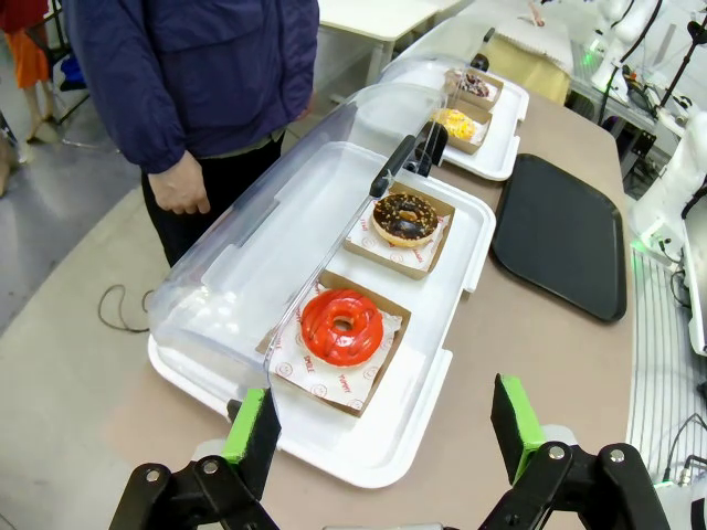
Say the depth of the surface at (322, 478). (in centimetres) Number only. 36.6
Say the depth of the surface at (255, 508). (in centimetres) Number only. 7.8
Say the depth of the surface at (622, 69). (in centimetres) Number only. 151.7
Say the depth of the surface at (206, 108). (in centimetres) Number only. 55.5
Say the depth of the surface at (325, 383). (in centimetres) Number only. 42.3
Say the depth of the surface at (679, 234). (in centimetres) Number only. 81.4
